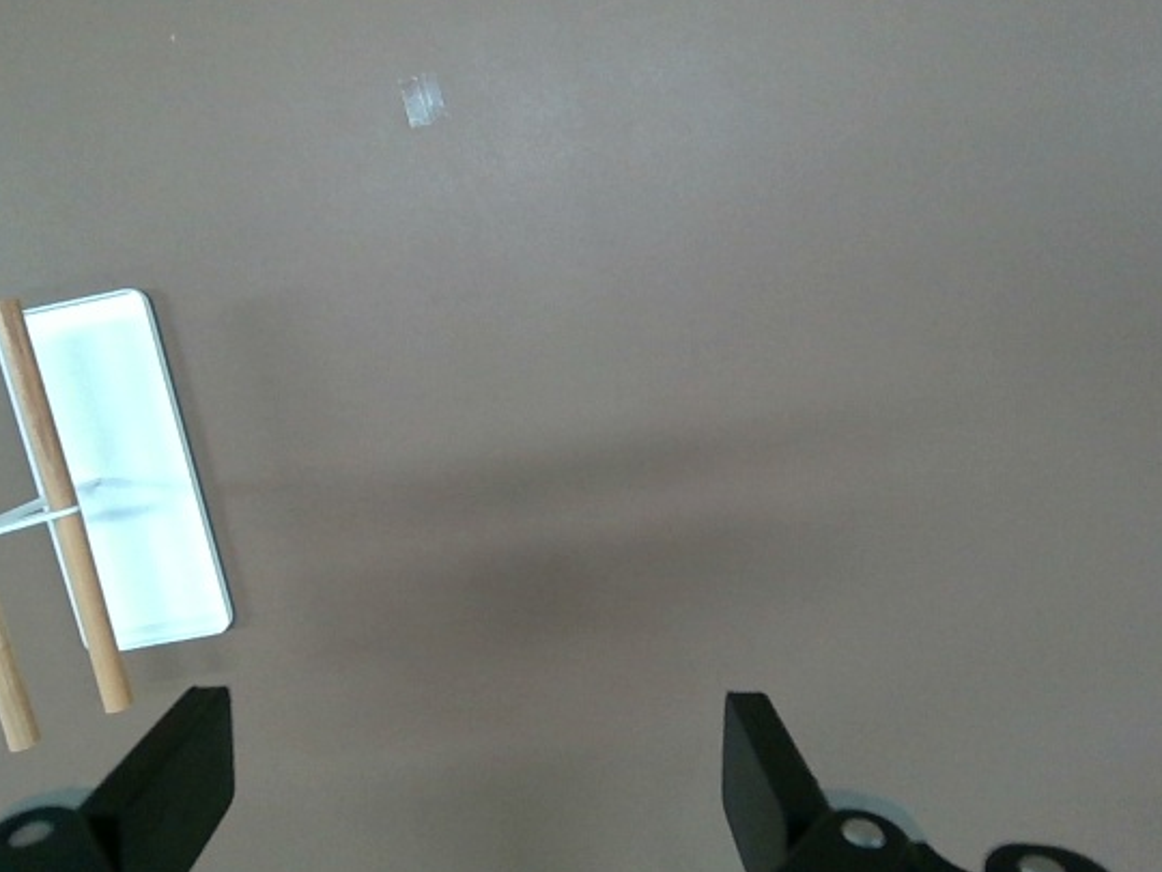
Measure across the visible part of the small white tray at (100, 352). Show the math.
Actual size ≈ 24.4 cm
Edge pixels: (84, 298), (177, 641)
Size in pixels = √((177 - 84)² + (641 - 298)²) = 355 px
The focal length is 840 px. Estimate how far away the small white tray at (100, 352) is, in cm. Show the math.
Depth = focal length × actual size / size in pixels = 840 × 24.4 / 355 = 57.7 cm
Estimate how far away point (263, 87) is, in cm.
53.2
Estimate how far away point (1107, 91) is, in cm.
51.4
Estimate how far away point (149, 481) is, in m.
0.568
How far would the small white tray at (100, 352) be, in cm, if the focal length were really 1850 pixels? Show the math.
Depth = focal length × actual size / size in pixels = 1850 × 24.4 / 355 = 127.2 cm
